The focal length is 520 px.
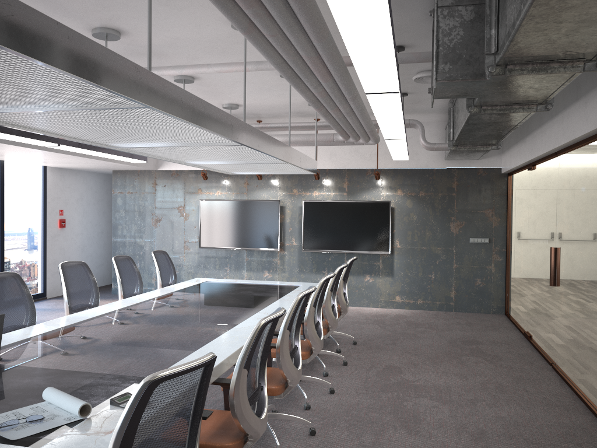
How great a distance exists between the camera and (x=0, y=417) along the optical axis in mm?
2409

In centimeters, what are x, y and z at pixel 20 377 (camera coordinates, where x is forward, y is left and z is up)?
(299, 161, -89)

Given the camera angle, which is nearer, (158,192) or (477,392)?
(477,392)

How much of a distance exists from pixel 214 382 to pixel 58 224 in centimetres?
825

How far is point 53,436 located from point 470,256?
7.96 meters

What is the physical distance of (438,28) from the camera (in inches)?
147

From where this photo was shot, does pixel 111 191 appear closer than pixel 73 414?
No

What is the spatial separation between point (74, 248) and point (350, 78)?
8412 millimetres

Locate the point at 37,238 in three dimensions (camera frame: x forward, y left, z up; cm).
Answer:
(977, 493, -27)

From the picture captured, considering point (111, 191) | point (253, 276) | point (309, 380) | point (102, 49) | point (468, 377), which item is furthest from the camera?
point (111, 191)

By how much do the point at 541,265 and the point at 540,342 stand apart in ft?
3.15

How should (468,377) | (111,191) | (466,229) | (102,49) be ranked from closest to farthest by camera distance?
(102,49) < (468,377) < (466,229) < (111,191)

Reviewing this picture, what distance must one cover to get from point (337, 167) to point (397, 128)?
515cm

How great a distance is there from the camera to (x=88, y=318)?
4640 millimetres

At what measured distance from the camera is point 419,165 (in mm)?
9218

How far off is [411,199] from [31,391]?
7477mm

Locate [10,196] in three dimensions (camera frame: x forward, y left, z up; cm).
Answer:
(910, 507, 49)

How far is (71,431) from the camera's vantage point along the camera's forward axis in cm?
226

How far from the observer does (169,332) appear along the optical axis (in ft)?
13.6

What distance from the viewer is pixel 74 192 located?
1076 cm

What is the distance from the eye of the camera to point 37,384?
9.42 feet

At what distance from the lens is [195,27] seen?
4.58 meters

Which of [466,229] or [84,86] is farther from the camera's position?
[466,229]
